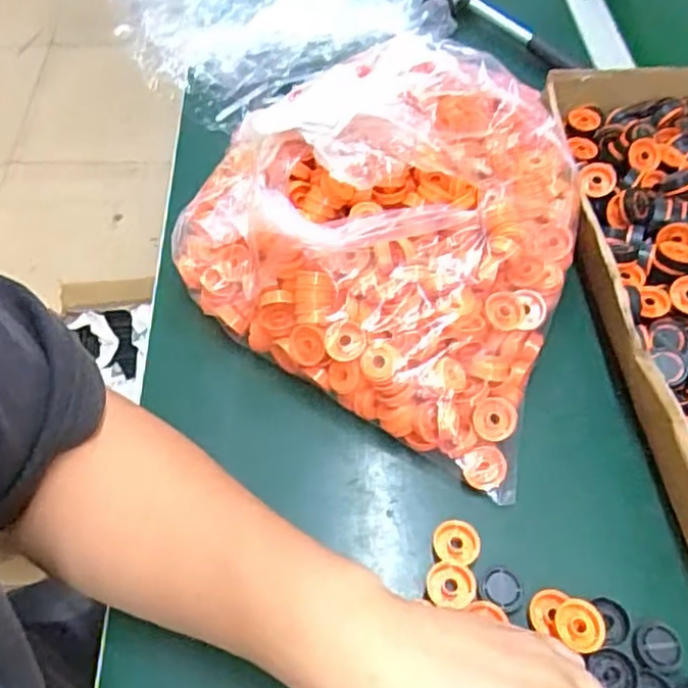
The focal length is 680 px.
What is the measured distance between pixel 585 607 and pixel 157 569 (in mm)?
221

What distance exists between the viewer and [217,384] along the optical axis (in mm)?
464

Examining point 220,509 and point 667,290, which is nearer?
point 220,509

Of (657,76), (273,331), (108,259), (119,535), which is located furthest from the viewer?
(108,259)

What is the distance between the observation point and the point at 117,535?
1.075 feet

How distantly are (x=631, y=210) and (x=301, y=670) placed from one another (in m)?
0.376

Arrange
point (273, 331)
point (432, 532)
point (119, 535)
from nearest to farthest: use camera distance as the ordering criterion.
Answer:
point (119, 535)
point (432, 532)
point (273, 331)

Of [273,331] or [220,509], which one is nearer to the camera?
[220,509]

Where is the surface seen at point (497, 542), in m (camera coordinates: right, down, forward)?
(0.091, 0.118, 0.406)

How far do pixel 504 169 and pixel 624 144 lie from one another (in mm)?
144

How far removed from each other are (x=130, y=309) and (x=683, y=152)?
0.949 metres

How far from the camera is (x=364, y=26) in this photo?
64.6 cm

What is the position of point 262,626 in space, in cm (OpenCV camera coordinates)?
(-3.5, 12.1, 29.8)

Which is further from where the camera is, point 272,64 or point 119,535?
point 272,64

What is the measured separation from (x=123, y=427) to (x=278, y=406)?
0.115 meters

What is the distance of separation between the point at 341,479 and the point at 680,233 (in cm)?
28.8

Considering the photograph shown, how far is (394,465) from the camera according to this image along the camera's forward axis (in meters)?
0.426

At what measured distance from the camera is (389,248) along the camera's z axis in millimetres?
423

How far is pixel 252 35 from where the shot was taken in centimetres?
64.1

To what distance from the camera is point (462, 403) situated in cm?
41.7

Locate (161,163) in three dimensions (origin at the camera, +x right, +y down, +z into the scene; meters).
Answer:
(-0.429, -0.425, 1.603)

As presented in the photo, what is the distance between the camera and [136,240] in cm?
155.2

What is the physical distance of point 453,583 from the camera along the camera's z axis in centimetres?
37.1
